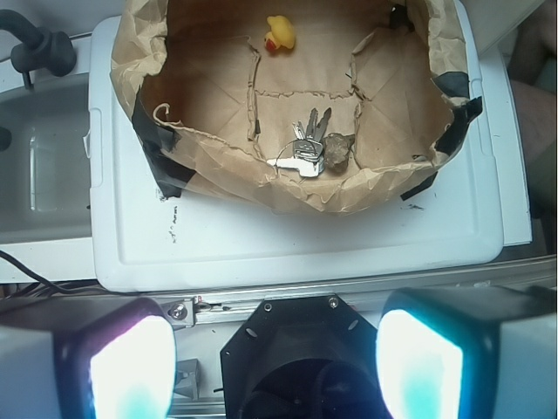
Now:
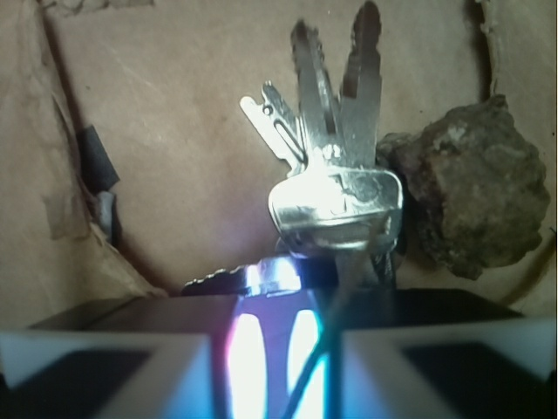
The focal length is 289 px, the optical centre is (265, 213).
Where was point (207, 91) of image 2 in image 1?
[285, 119]
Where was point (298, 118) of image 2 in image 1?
[305, 129]
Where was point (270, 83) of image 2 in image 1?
[300, 121]
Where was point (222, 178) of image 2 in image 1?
[283, 138]
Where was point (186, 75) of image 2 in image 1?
[281, 114]
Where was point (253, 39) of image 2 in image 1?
[298, 110]
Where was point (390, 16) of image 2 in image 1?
[333, 111]
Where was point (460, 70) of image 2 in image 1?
[349, 127]
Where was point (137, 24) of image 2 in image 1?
[274, 101]
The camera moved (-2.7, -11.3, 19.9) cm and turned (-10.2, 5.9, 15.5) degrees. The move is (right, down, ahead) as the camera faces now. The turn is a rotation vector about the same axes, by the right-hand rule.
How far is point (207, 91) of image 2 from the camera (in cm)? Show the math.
Match in image 1: (285, 119)
Lens distortion: small
With the camera's turn undone = (285, 119) rotated by (10.2, -5.9, -15.5) degrees = (221, 60)
Disparity in y = 60 - 91 = -31 px
Pixels from centre = 60 - 213 = -153 px
Depth = (focal length * move down - pixels from centre * move ahead) / disparity = (289 * (-11.3) - (-153) * 19.9) / (-31) = (-3265.7 - (-3044.7)) / (-31) = -221 / (-31) = 7.1 cm
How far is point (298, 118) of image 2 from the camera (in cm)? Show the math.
Match in image 1: (305, 129)
Lens distortion: small
With the camera's turn undone = (305, 129) rotated by (10.2, -5.9, -15.5) degrees = (244, 66)
Disparity in x = 244 - 298 = -54 px
Pixels from centre = 244 - 265 = -21 px
Depth = (focal length * move right - pixels from centre * move ahead) / disparity = (289 * (-2.7) - (-21) * 19.9) / (-54) = (-780.3 - (-417.9)) / (-54) = -362.4 / (-54) = 6.7 cm
